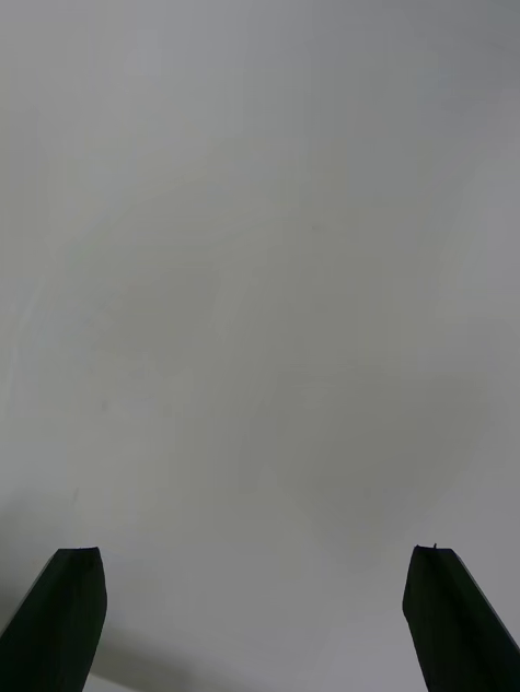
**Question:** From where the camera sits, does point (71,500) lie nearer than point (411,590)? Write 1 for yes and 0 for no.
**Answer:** 0

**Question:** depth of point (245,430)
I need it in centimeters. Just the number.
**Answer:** 26.4

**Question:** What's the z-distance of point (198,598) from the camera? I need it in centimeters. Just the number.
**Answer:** 26.0

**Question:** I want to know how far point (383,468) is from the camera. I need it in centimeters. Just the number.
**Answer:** 26.6

